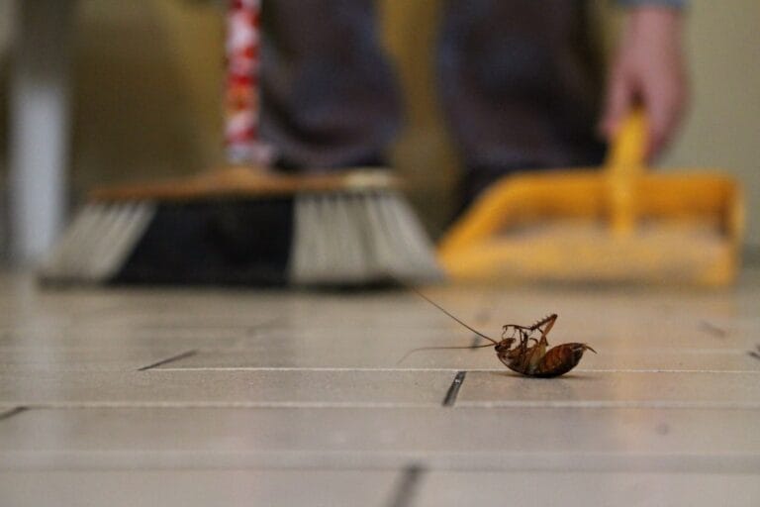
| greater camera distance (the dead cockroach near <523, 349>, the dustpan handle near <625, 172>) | dustpan handle |
